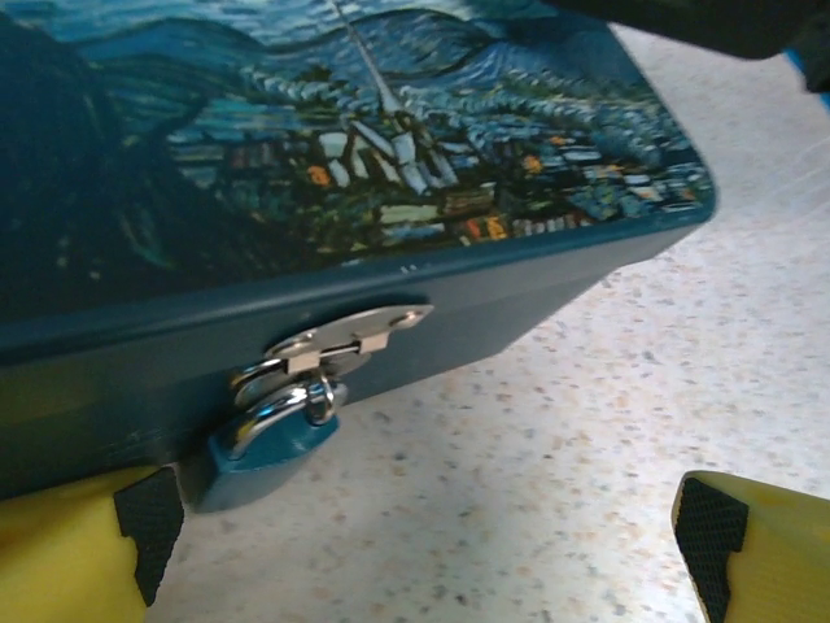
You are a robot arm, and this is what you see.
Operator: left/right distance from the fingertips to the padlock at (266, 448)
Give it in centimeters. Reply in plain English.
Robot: The left/right gap between the gripper fingers and the padlock at (266, 448) measures 2.7 centimeters to the left.
